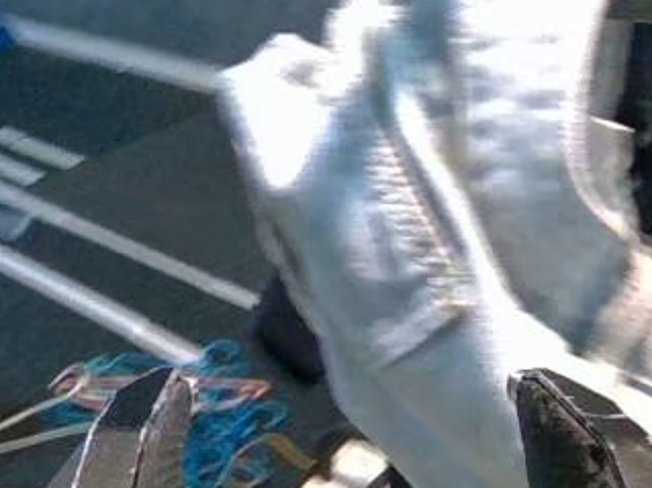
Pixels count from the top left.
Question: Where along the depth axis is the denim at (501, 207), counting from the camera?
Answer: 22.7 centimetres

Question: What is the depth value of the point at (432, 295)?
Answer: 22.0 centimetres

Question: Which has the larger depth value, the point at (195, 366) or the point at (530, 386)?
Answer: The point at (195, 366)

Question: In this picture, how far from the camera is the point at (583, 405)?
Answer: 9.2 centimetres

Question: The denim at (501, 207) from the point at (195, 366), distance?
Answer: 112.3 centimetres

Question: What's the distance between the point at (522, 31) and the point at (583, 405)?
Answer: 15.8 centimetres

Question: What's the camera depth reading for the point at (593, 458)?
Answer: 8.6 centimetres

